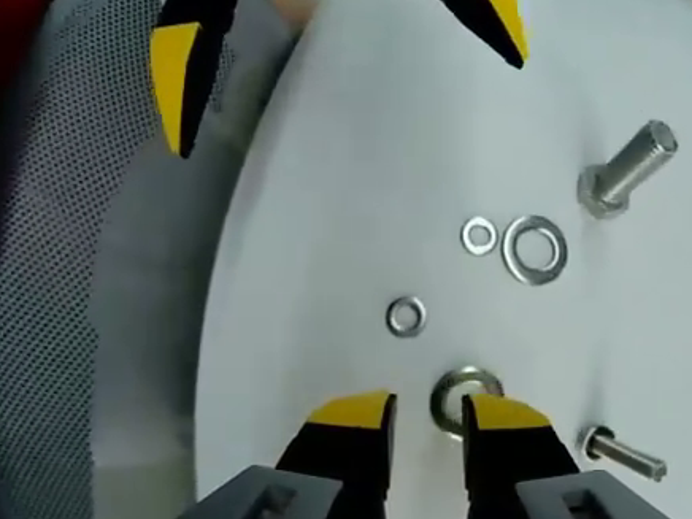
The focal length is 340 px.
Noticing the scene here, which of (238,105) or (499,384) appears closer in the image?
(499,384)

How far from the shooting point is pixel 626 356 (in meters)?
0.12

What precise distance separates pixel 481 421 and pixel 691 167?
23.7cm

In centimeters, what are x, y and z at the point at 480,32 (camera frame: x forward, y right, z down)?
(10.7, 5.0, -9.4)

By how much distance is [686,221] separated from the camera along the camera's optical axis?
0.13 m

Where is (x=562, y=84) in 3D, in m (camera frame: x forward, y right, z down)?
(0.167, 0.139, -0.118)

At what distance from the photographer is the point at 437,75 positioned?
0.19 metres

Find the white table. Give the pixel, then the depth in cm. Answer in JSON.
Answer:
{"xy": [372, 145], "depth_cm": 18.2}

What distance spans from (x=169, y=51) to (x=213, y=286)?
12.6cm

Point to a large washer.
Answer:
(462, 392)

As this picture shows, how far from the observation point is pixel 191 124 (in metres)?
0.11

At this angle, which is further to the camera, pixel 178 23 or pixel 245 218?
pixel 245 218

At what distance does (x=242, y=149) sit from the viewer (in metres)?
0.21

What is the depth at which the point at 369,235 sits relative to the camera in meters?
0.17

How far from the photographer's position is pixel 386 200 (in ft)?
0.56

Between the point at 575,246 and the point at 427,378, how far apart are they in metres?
0.10

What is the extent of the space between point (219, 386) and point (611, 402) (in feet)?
0.69

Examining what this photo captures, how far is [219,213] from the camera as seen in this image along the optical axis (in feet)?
0.70

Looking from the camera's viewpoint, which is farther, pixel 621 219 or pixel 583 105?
pixel 583 105
